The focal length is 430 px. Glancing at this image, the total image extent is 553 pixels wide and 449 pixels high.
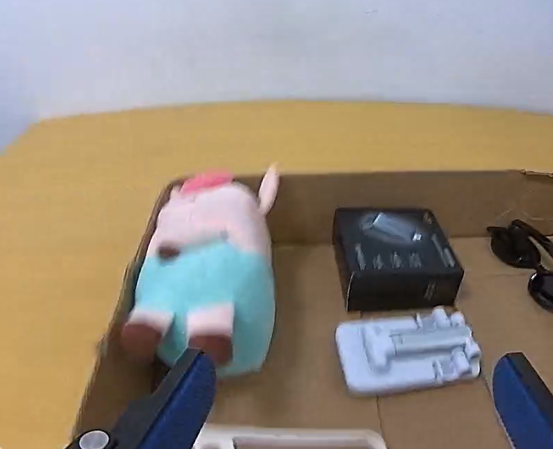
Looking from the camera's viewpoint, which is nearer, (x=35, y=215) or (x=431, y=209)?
(x=431, y=209)

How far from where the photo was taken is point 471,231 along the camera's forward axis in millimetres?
434

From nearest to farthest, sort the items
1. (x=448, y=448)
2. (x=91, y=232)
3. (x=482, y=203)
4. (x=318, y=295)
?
(x=448, y=448) < (x=318, y=295) < (x=482, y=203) < (x=91, y=232)

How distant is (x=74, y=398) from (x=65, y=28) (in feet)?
2.507

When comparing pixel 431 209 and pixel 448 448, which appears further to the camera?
pixel 431 209

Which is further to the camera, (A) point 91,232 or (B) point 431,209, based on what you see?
(A) point 91,232

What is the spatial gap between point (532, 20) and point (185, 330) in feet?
2.988

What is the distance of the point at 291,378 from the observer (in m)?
0.302

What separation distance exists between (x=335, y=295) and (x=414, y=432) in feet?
0.489

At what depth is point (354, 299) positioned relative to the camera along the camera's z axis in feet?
1.124

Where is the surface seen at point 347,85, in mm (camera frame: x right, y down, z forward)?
(138, -286, 832)

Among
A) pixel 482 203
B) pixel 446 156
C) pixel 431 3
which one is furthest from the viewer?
pixel 431 3

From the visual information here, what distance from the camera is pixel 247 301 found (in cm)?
26.4

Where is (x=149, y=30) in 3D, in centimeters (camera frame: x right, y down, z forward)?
(-26.8, -38.2, 76.4)

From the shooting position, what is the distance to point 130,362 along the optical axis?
260 millimetres

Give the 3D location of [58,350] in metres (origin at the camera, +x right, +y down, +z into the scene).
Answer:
(-0.199, 0.108, 0.332)

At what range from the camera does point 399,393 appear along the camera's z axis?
28.2cm

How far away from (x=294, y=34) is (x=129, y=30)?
336mm

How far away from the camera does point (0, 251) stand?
17.95 inches

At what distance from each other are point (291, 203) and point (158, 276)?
0.180 meters

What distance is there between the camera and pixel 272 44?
785 mm

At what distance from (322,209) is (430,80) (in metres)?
0.561

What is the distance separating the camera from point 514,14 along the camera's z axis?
713 millimetres
